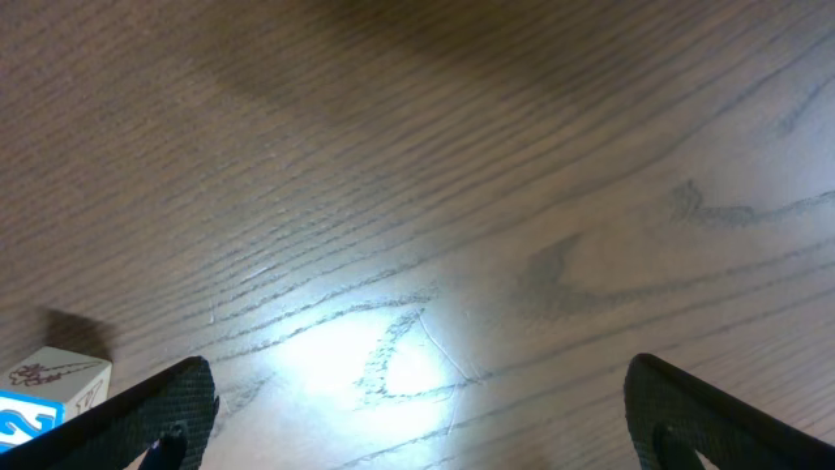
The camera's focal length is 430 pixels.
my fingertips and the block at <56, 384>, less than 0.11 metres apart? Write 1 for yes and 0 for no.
0
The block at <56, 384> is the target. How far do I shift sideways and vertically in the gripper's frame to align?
left by 0.145 metres and down by 0.056 metres
